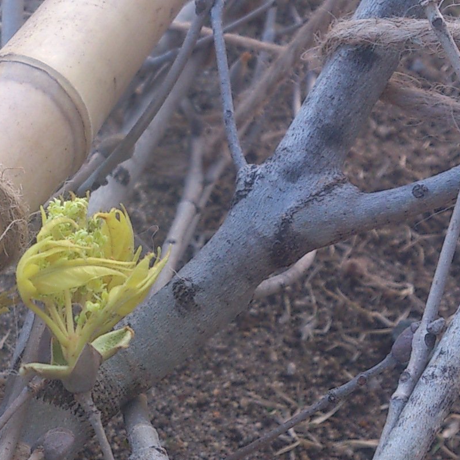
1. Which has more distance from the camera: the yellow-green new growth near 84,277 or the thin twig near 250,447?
thin twig
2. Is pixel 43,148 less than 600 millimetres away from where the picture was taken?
Yes
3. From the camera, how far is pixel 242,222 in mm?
442
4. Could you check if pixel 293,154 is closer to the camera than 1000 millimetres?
Yes
